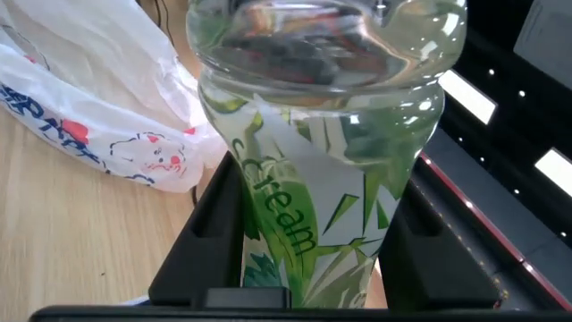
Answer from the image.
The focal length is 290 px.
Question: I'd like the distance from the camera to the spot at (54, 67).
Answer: Around 306 mm.

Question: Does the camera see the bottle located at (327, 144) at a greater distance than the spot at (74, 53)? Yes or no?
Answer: No.

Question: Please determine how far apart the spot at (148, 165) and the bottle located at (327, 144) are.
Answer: Around 256 mm.

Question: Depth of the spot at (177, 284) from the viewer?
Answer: Around 65 mm.

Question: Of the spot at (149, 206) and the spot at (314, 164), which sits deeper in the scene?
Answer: The spot at (149, 206).

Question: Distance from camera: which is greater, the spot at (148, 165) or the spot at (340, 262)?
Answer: The spot at (148, 165).

